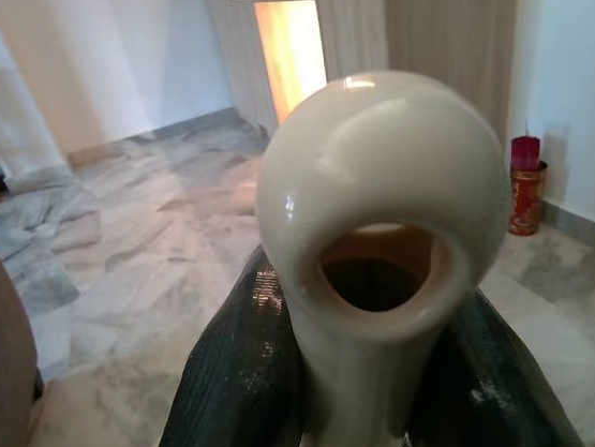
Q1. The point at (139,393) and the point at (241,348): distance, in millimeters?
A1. I'd say 1149 mm.

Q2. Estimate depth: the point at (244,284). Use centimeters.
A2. The camera is 7.0 cm from the point at (244,284).

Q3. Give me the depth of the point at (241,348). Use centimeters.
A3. It's about 6.1 cm away.

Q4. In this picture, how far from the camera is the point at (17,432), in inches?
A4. Approximately 34.1 in.

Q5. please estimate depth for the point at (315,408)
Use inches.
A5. Roughly 2.7 in.

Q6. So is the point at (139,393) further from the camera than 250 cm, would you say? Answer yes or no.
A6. no

